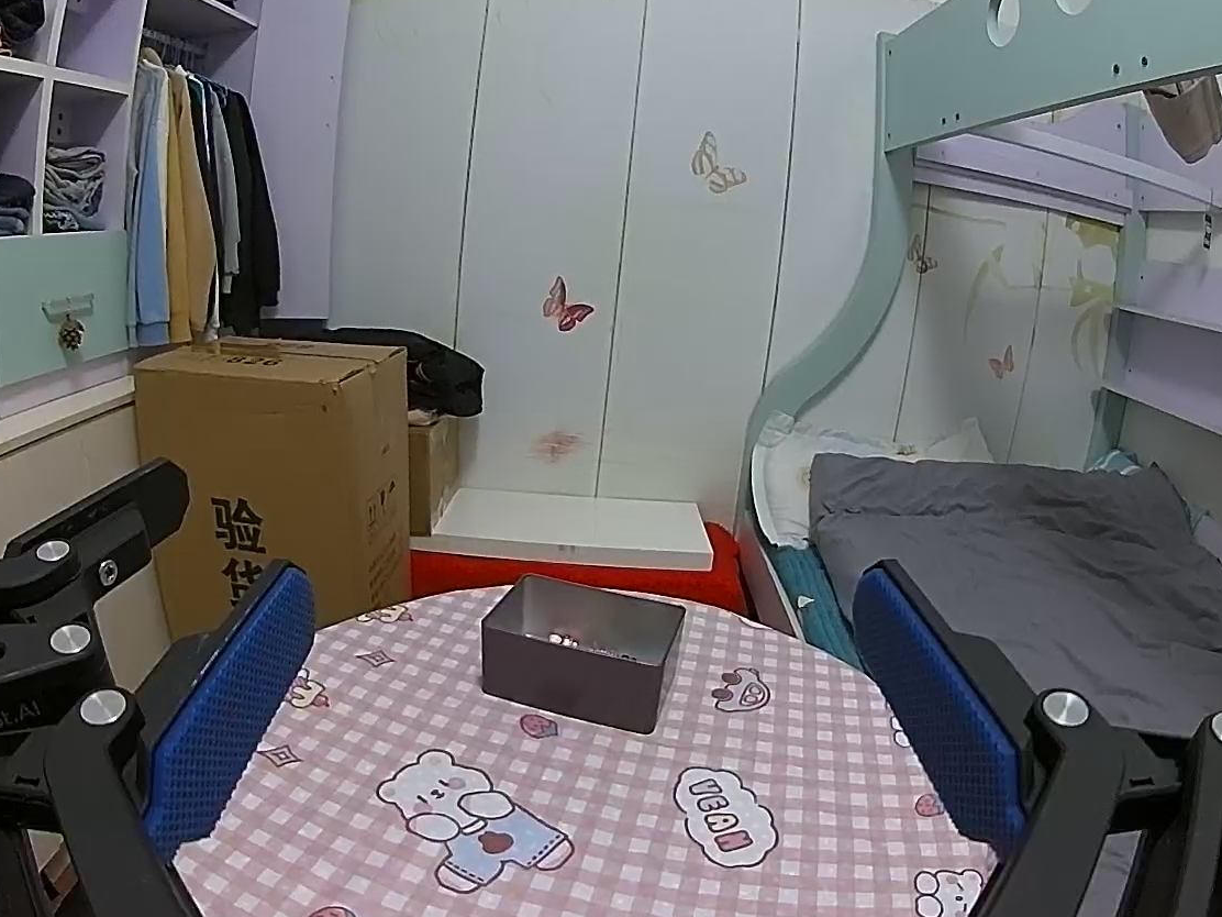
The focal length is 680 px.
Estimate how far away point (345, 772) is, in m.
0.386
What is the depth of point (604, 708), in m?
0.466
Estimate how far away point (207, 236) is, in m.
1.245
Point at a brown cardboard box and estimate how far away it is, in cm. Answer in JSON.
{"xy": [433, 445], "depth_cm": 146.5}
